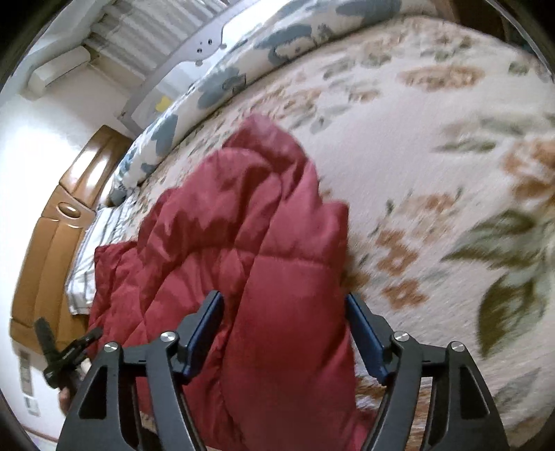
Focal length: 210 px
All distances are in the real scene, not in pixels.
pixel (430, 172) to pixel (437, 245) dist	82 millimetres
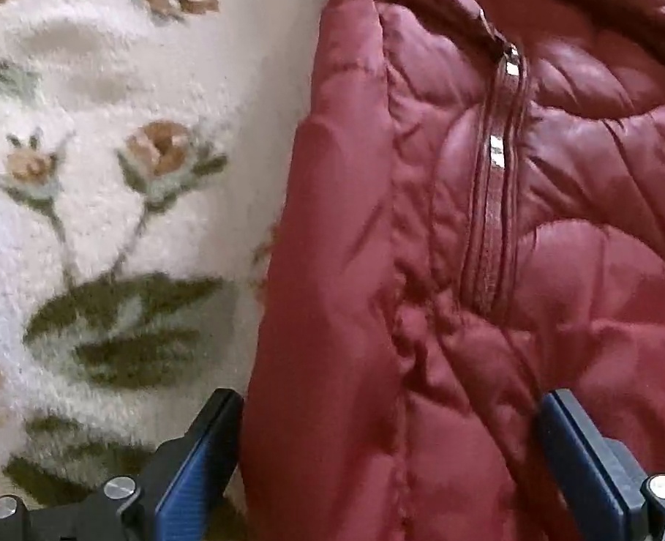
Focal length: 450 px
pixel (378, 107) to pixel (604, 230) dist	92 millimetres
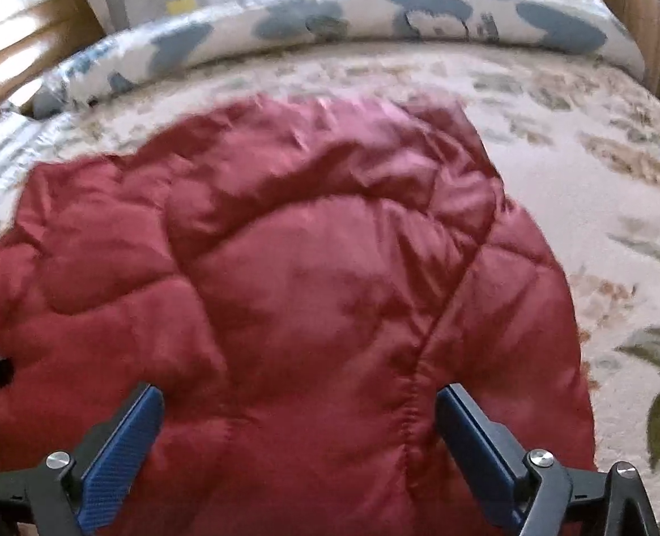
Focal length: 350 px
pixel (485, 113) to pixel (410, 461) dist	462 millimetres
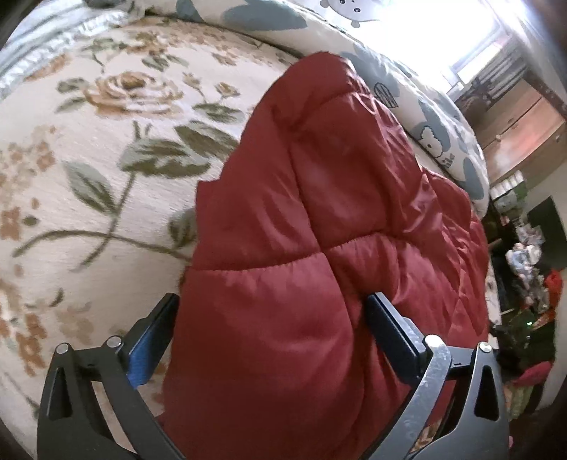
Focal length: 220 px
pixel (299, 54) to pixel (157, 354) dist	674 millimetres
